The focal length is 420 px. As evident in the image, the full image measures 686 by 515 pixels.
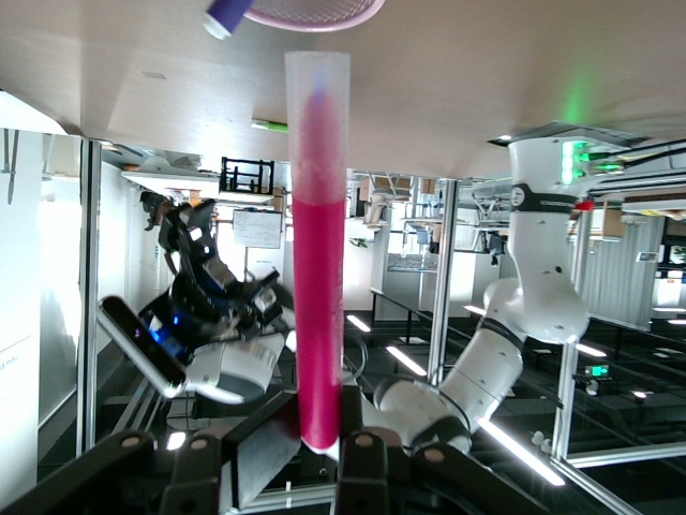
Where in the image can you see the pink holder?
(317, 14)

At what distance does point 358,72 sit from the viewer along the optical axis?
1.792 feet

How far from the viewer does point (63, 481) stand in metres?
0.092

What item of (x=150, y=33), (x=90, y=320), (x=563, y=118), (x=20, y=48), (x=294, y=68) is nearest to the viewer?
(x=294, y=68)

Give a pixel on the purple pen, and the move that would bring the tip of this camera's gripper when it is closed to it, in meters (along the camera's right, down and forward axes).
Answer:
(228, 16), offset (-0.050, -0.187, 0.052)

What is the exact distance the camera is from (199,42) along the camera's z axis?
0.487 m

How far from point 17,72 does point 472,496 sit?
83.4cm

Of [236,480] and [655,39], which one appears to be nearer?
[236,480]

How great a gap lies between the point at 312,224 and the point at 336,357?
0.140 feet

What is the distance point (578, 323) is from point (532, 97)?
0.418m

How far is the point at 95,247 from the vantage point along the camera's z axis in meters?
1.227

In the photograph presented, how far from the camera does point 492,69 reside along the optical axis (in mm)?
506

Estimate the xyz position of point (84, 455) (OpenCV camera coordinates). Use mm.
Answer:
(-63, 47, 99)

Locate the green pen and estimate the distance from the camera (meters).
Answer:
(268, 124), 0.851 meters

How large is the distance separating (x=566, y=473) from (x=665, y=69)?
1498mm

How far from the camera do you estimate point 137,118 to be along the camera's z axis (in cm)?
88.2

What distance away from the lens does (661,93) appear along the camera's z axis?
1.798 ft

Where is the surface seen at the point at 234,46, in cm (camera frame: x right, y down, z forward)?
(-13.4, -25.5, 49.4)

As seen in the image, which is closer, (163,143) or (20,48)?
(20,48)

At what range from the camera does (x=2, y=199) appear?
254.9 cm
